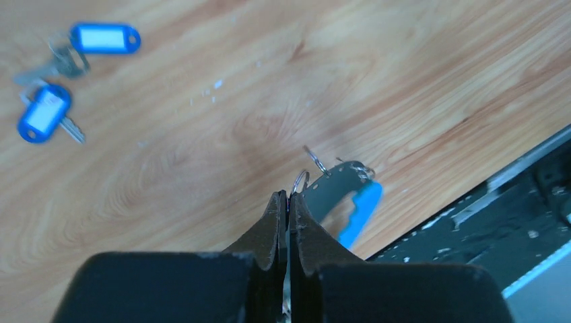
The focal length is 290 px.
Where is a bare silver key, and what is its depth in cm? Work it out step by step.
Location: (72, 129)
Endpoints: (62, 119), (84, 141)
Size in pixels = √((84 − 62)² + (141 − 119)²) = 31 px
Actual size ≈ 2.3 cm
Distance from the camera = focal length × actual size ÷ size in pixels = 290 × 2.3 ÷ 31 = 21.5 cm
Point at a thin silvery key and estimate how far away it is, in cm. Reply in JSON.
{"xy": [60, 66], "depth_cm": 21.9}
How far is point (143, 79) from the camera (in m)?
0.232
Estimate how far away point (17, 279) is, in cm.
22.9
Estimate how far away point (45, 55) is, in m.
0.218
